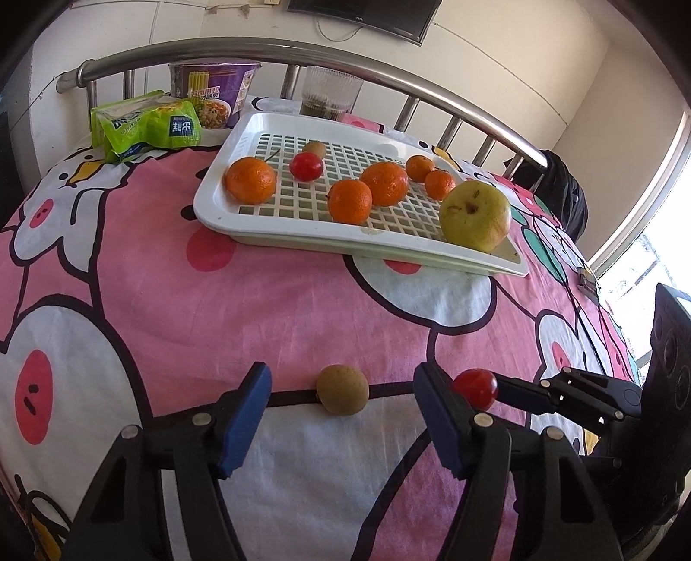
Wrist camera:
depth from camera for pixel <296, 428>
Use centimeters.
approximately 11.9 centimeters
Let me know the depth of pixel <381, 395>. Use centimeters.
approximately 14.4 centimeters
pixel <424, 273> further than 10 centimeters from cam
yes
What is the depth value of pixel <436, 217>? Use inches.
approximately 10.7 inches
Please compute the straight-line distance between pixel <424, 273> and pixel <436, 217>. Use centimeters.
approximately 9.1 centimeters
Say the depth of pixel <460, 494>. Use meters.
approximately 0.116 meters
